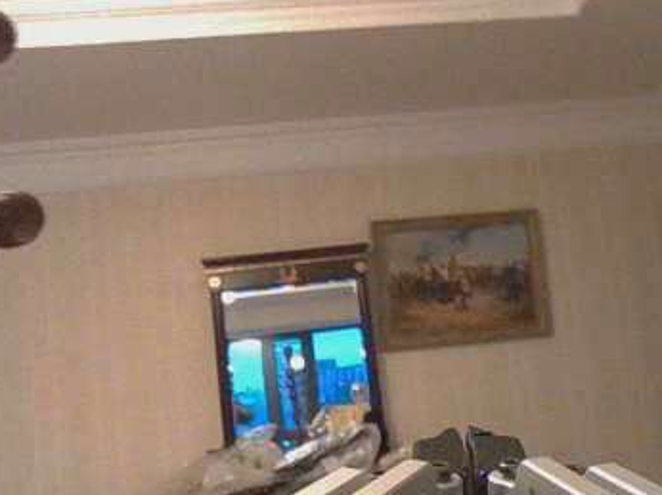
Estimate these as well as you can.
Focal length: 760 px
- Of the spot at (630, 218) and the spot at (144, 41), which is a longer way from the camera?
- the spot at (630, 218)
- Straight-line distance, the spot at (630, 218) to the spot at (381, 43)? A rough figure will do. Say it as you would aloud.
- one hundred sixty-three centimetres
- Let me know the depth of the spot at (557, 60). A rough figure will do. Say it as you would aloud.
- three hundred twenty-one centimetres
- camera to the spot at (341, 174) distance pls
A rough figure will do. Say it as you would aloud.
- three hundred sixty-seven centimetres
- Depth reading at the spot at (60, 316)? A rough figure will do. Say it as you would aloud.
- three hundred fifty-three centimetres
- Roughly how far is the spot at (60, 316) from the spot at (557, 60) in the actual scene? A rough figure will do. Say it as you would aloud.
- two hundred forty-eight centimetres
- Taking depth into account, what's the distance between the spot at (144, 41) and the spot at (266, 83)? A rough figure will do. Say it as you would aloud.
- fifty-nine centimetres
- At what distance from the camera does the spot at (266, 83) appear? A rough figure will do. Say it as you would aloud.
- three hundred nineteen centimetres
